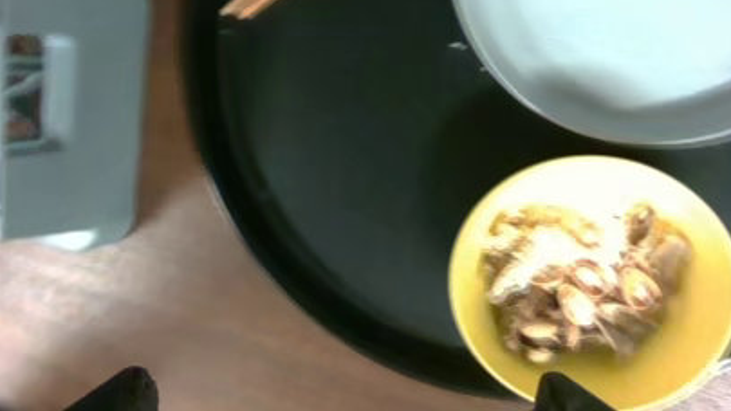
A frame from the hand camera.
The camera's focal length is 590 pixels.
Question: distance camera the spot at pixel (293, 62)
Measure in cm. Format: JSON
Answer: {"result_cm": 33.7}

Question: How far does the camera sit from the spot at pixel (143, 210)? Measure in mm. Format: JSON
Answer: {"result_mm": 389}

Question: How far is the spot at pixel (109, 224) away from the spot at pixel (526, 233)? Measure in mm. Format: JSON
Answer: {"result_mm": 255}

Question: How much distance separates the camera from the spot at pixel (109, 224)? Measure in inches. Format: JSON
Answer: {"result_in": 14.5}

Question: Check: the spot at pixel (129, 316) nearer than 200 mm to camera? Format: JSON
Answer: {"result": false}

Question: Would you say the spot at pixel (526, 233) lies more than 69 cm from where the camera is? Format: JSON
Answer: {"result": false}

